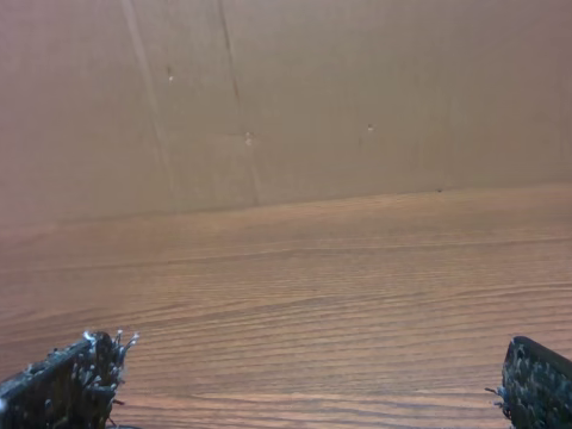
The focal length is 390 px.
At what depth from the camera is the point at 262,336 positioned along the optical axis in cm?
37.4

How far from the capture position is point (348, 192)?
62.8cm

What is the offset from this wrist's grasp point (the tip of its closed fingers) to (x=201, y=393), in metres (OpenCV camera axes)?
(-0.076, 0.114, 0.231)

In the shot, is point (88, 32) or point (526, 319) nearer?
point (526, 319)

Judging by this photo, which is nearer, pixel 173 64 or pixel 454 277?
pixel 454 277

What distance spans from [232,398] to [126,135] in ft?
1.588

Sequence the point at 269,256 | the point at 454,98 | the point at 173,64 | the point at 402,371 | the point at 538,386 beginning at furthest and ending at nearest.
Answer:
the point at 173,64 → the point at 454,98 → the point at 269,256 → the point at 402,371 → the point at 538,386

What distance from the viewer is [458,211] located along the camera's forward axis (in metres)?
0.525

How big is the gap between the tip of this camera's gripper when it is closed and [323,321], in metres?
0.292

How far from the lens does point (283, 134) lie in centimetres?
60.6

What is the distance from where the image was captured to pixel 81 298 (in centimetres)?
49.1

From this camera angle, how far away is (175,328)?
1.340 feet

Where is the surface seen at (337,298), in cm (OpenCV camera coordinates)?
(5.5, 8.8, 40.3)

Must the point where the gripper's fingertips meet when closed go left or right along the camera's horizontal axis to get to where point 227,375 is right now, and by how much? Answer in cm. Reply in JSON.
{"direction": "left", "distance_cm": 5.8}

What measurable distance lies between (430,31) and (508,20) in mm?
101

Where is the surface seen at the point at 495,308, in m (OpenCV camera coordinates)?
(0.197, 0.088, 0.348)

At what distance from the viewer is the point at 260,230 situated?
0.577m

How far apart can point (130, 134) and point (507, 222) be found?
581 mm

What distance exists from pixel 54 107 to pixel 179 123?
0.679 feet

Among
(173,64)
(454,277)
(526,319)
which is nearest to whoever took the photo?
(526,319)

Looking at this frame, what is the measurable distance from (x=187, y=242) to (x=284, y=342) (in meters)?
0.273

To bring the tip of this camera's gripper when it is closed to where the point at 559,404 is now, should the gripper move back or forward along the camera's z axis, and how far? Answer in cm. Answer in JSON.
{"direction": "back", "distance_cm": 2.5}

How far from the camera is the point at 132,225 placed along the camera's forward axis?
0.670 meters

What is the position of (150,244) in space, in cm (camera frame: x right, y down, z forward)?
(-19.9, 4.5, 59.2)

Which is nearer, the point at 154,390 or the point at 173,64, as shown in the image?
the point at 154,390

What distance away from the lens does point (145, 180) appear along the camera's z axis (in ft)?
2.223

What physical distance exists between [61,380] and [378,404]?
261 millimetres
